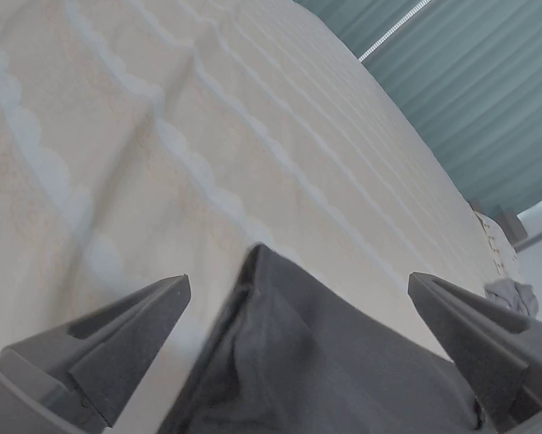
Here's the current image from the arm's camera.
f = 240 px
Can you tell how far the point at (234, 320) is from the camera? The camera's distance to the point at (234, 320) comes out to 0.125 meters.
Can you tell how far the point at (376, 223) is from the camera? The camera's distance to the point at (376, 223) comes out to 0.269 meters.
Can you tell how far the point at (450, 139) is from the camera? The camera's distance to the point at (450, 139) comes out to 1.209 meters.
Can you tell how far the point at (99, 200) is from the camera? The camera's distance to the point at (99, 200) comes out to 0.102 meters.
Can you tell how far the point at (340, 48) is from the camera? The camera's distance to the point at (340, 48) comes out to 0.755 meters.
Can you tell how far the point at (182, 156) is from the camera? The camera's distance to the point at (182, 156) comes out to 0.145 meters.
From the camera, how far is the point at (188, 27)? The point at (188, 27) sits 0.201 meters from the camera.
